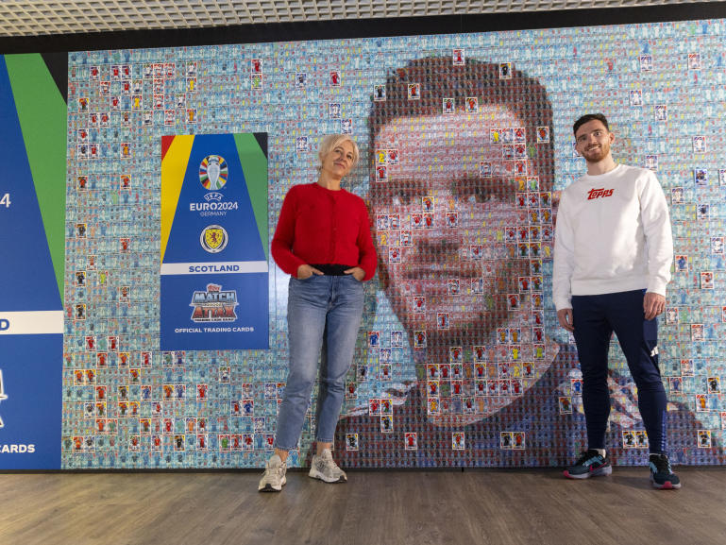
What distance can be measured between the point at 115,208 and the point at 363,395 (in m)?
1.67

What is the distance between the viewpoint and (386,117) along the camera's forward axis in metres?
2.98

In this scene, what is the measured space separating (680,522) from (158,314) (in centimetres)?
250

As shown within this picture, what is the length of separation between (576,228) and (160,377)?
2223 millimetres

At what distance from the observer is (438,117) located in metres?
2.97

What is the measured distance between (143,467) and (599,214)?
257cm

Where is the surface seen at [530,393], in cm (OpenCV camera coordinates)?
(85, 61, 283)

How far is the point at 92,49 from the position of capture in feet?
10.3

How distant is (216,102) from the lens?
3.04 m

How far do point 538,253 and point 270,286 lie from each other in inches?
55.5

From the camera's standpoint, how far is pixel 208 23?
3058 mm

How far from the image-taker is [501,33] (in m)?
2.99

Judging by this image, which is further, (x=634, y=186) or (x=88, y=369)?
(x=88, y=369)

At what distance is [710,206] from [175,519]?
2886mm

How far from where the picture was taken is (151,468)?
114 inches

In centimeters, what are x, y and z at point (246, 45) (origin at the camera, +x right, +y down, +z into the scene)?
(-64, -124, 305)

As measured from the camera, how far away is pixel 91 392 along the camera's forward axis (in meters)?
2.96

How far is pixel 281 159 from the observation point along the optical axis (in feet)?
9.78

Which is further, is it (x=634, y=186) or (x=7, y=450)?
(x=7, y=450)

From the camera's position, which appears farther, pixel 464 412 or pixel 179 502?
pixel 464 412

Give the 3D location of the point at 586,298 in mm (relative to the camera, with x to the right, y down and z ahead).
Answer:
(1013, 120, 2528)
